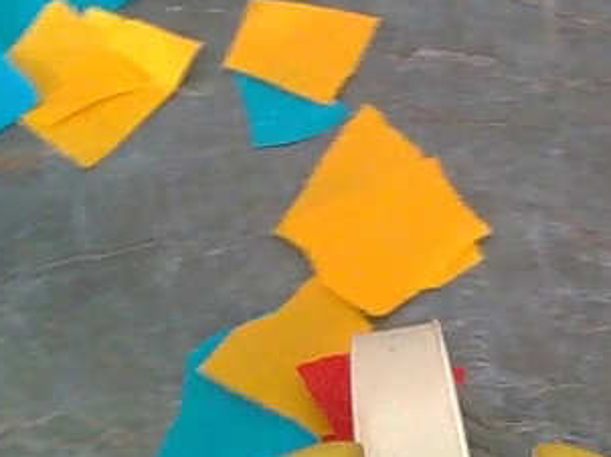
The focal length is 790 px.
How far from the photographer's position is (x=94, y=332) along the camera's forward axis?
10.75 inches

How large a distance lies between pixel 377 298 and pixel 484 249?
0.042m

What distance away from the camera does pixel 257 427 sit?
0.255 meters

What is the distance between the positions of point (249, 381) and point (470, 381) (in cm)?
7.1

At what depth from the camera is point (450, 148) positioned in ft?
0.969

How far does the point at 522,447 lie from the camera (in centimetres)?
24.5

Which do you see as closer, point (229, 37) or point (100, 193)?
point (100, 193)

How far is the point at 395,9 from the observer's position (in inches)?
12.88

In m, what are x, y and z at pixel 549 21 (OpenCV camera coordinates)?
(0.103, -0.088, 0.320)

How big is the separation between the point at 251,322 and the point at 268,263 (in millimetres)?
21

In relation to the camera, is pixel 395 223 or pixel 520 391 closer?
pixel 520 391

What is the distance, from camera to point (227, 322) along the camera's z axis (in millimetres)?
271

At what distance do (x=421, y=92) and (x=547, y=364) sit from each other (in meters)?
0.117

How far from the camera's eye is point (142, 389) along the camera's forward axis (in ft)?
0.865

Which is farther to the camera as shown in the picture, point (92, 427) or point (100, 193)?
point (100, 193)

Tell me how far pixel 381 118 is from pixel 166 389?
124mm

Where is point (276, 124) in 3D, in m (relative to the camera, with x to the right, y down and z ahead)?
(-0.010, -0.039, 0.303)

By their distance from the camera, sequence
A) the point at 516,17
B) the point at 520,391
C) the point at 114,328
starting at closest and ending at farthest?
the point at 520,391, the point at 114,328, the point at 516,17

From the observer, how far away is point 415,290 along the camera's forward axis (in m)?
0.271

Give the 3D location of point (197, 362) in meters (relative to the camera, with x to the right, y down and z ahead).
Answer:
(-0.033, 0.043, 0.266)

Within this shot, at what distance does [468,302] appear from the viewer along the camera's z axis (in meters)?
0.268

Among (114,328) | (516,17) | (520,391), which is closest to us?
(520,391)

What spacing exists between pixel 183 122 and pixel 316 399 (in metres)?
0.117
